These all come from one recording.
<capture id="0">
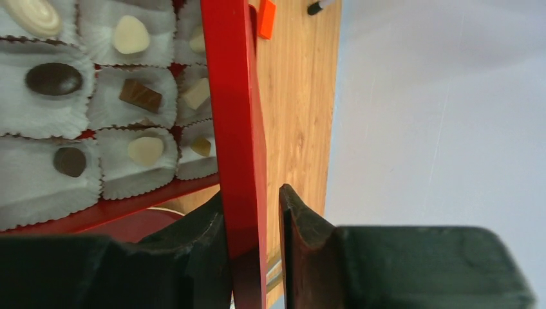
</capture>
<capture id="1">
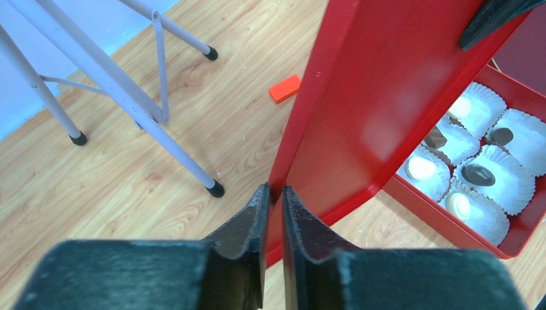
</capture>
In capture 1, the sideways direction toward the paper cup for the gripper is right.
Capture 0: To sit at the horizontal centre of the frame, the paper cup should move right.
